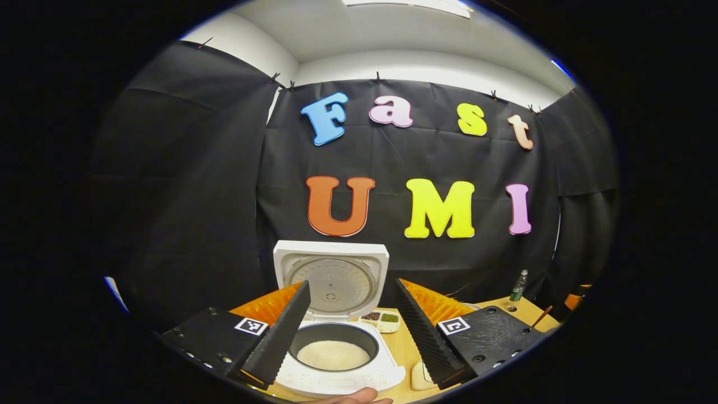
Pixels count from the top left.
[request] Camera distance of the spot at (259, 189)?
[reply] The camera is 794 millimetres from the spot at (259, 189).
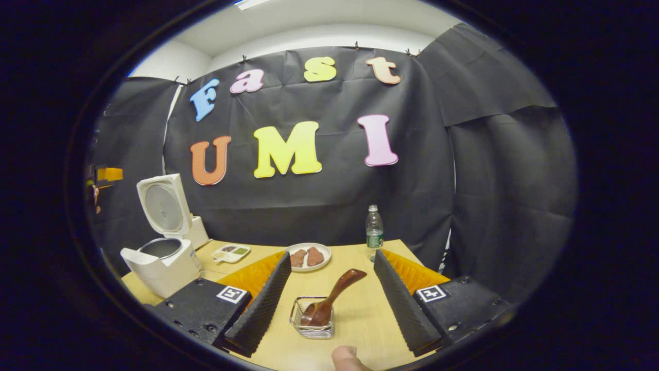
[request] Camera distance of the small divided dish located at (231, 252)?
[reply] The camera is 593 millimetres from the small divided dish located at (231, 252).
